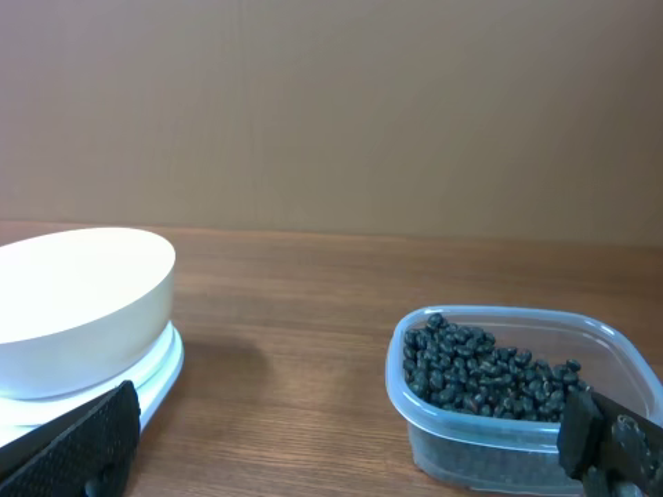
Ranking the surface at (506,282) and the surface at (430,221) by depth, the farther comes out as the surface at (430,221).
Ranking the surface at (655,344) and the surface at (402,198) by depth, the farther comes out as the surface at (402,198).
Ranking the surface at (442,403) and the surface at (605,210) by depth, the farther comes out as the surface at (605,210).
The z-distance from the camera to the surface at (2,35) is 23.8 inches.
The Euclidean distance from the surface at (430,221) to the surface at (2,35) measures 24.3 inches.
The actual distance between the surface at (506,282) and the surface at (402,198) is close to 7.1 inches.
